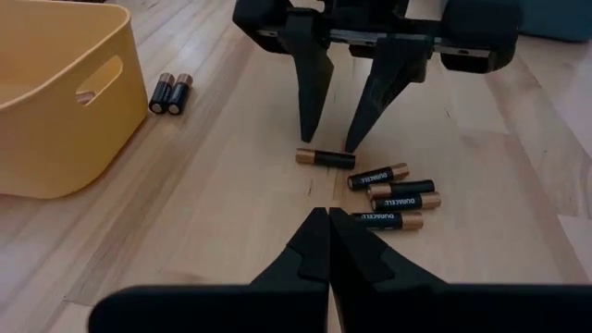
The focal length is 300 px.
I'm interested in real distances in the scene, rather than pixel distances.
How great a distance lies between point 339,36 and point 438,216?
14.1cm

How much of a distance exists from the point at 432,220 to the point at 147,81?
287 millimetres

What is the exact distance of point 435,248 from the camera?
17.5cm

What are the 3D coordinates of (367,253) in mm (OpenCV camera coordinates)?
(16, 20, 70)

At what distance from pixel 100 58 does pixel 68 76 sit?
2.8cm

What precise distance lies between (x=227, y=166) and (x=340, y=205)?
87 mm

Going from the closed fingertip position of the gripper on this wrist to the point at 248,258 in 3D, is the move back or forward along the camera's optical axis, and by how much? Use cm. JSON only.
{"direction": "forward", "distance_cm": 6.1}

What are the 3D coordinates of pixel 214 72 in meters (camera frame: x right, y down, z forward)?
(-0.088, -0.101, 0.311)

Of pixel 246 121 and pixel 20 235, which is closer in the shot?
pixel 20 235

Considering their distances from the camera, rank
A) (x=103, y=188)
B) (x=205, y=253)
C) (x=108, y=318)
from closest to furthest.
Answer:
(x=108, y=318), (x=205, y=253), (x=103, y=188)

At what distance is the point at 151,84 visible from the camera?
0.296 m

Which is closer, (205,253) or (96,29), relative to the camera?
(205,253)

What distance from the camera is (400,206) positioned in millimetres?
188

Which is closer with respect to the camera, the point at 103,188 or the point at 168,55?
the point at 103,188

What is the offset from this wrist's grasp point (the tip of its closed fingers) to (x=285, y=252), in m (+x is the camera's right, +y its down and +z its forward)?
(-0.013, 0.000, -0.039)

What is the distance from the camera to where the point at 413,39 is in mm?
175

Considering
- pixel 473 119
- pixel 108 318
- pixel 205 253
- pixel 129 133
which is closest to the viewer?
pixel 108 318

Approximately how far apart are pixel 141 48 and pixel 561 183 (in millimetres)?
422

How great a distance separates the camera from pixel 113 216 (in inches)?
7.49

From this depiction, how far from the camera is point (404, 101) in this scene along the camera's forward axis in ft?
0.902

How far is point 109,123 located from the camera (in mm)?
207

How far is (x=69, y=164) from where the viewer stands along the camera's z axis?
0.184 m

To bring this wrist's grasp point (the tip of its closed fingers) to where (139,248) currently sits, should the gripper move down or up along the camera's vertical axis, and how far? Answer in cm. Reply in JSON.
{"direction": "down", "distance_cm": 2.7}

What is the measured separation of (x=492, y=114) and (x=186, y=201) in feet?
0.862

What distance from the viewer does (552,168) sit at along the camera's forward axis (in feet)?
0.714

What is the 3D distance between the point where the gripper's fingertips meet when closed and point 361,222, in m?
0.075

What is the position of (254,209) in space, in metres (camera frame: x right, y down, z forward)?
(-0.028, 0.026, 0.194)
